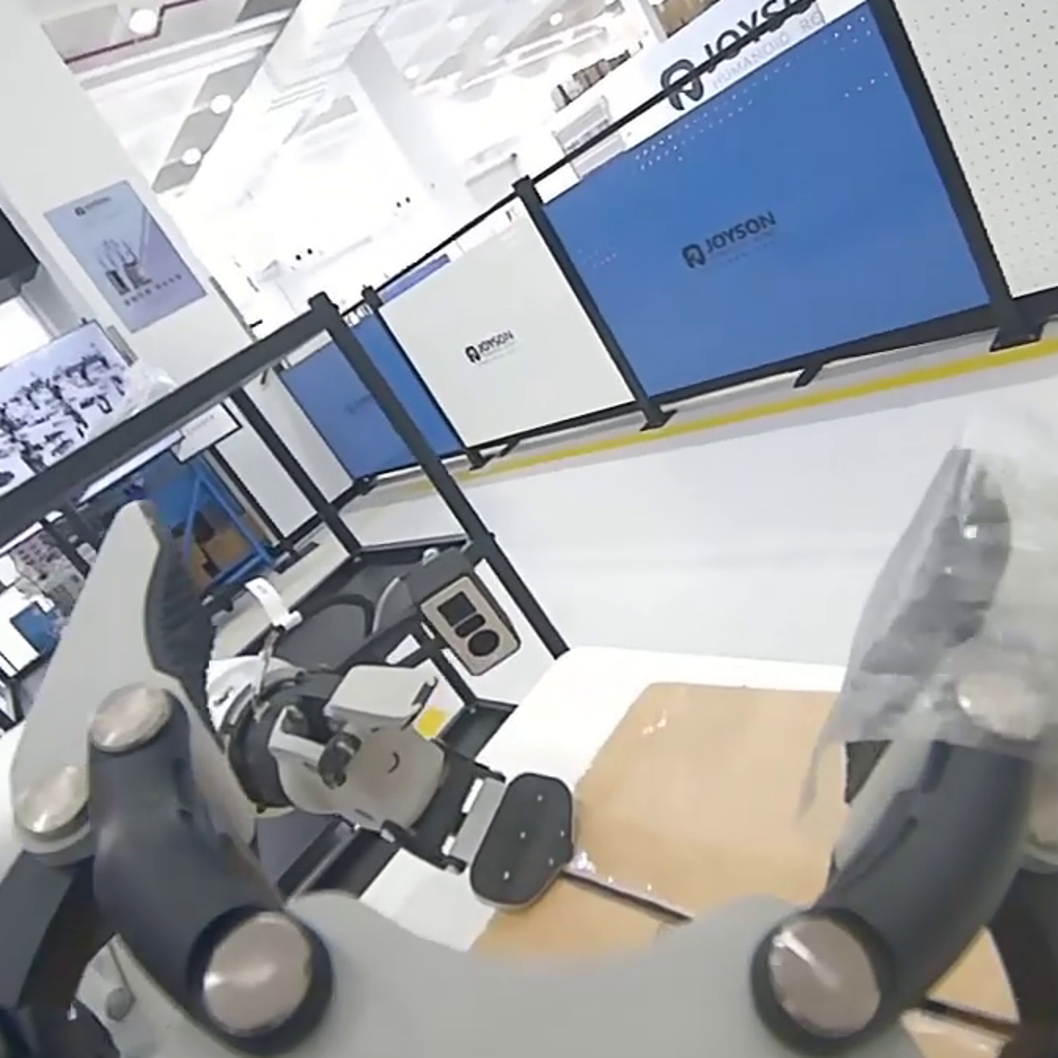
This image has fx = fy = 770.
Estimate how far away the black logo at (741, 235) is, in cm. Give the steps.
True size ≈ 32.1 cm
Edges: (683, 260), (775, 221)
Apparent size = √((775 - 683)² + (260 - 221)²) = 100 px
Distance from the camera = focal length · true size / apparent size = 770 · 32.1 / 100 = 247.2 cm
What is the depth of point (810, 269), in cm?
224.1
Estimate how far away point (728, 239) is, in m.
2.316
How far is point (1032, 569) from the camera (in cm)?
7.8
